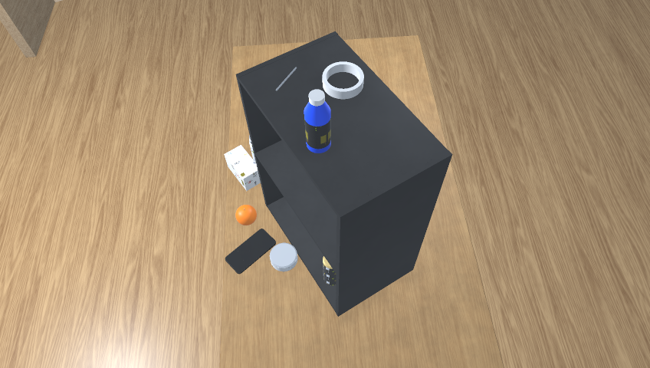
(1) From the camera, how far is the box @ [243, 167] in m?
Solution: 1.64
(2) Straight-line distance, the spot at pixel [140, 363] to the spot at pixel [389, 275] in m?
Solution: 1.45
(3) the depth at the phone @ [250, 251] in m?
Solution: 1.55
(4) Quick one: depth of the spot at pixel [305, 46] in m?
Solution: 1.20
